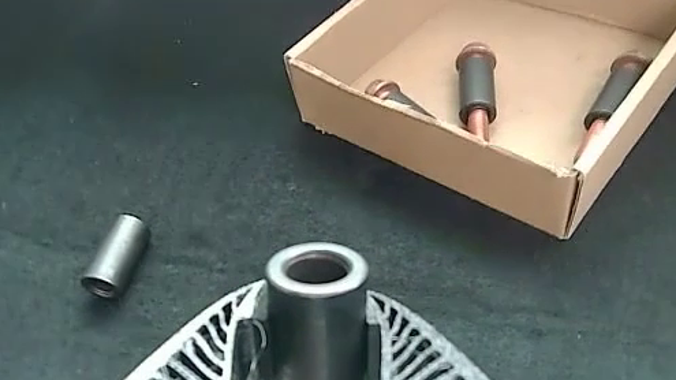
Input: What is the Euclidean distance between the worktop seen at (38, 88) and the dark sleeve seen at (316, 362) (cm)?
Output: 39.6 centimetres
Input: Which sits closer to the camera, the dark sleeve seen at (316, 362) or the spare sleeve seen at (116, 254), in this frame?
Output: The dark sleeve
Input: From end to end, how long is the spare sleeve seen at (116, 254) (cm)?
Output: 4.2 centimetres
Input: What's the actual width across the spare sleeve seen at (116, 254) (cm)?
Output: 2.0 centimetres
